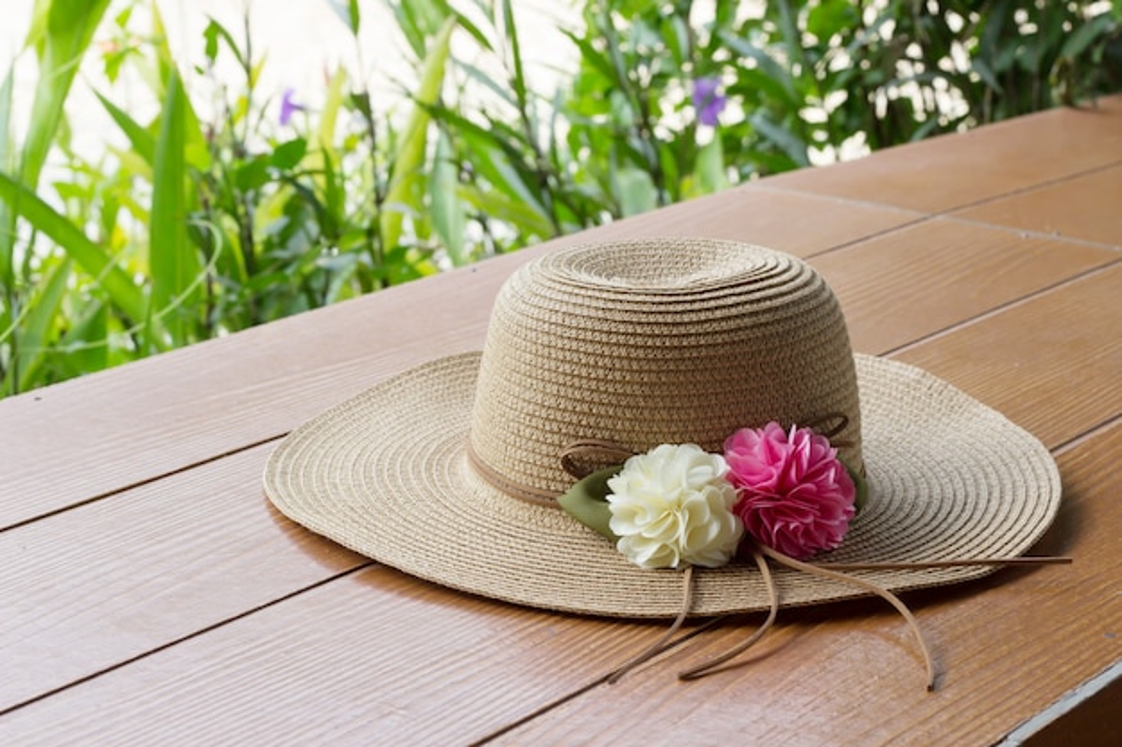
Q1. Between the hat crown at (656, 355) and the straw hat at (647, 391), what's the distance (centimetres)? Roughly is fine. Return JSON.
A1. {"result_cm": 2}

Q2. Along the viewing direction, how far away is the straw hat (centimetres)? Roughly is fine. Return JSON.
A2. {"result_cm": 111}

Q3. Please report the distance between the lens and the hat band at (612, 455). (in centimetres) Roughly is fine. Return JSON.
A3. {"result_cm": 112}

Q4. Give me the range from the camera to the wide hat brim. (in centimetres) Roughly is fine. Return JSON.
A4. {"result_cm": 111}

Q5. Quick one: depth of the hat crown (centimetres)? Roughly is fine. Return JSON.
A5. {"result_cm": 111}

